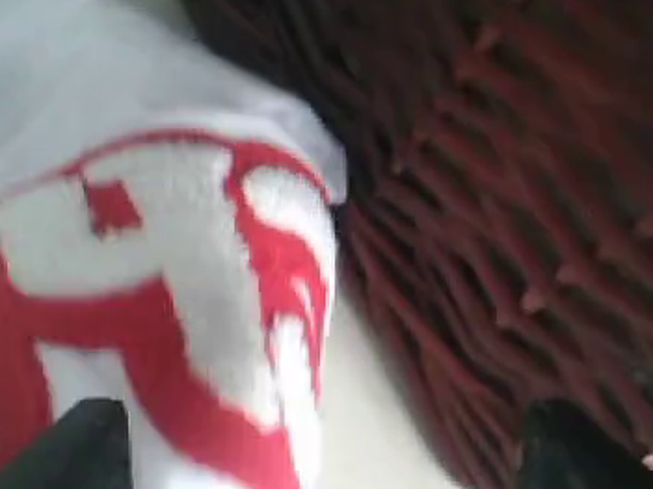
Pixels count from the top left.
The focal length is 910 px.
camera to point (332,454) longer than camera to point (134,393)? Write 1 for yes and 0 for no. 1
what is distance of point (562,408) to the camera Measured from the camera, point (562,408) is 11.5 centimeters away.
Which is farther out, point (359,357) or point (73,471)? Comparing point (73,471) and point (359,357), the more distant object is point (359,357).
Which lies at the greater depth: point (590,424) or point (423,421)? When point (590,424) and point (423,421) are compared by camera distance, the farther is point (423,421).
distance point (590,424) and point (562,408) A string stretched from point (590,424) to point (562,408) would measure 0.6 centimeters.
